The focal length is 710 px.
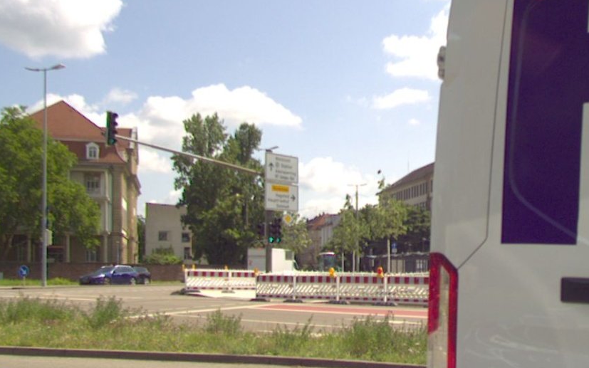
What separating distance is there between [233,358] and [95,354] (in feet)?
7.72

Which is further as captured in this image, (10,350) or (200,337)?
(200,337)

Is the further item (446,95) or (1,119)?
(1,119)

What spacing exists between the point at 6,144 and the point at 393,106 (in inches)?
3292

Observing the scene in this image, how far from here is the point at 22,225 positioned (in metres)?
79.5

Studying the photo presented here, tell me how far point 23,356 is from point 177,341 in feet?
7.77

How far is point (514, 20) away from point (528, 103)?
0.78ft

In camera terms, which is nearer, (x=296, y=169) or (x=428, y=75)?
(x=428, y=75)

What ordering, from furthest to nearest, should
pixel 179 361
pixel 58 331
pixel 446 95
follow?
pixel 58 331
pixel 179 361
pixel 446 95

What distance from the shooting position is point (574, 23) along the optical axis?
192 cm

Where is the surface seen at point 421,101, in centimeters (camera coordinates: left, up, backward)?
(-41, 26, -230)

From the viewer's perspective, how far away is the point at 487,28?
6.87ft

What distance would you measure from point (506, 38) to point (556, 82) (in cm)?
22

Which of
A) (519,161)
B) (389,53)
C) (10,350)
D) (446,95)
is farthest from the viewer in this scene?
(10,350)

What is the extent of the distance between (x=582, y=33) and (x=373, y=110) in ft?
2.32

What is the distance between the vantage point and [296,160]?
31.5 meters

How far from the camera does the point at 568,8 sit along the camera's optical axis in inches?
76.2

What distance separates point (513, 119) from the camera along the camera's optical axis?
2064mm

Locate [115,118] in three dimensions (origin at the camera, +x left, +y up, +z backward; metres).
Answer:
(5.82, 2.05, -24.68)

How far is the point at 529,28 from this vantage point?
202 cm

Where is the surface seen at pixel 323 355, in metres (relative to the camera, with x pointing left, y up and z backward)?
(-0.42, -2.32, -9.73)

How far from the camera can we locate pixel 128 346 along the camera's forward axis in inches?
446

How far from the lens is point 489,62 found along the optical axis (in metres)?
2.09
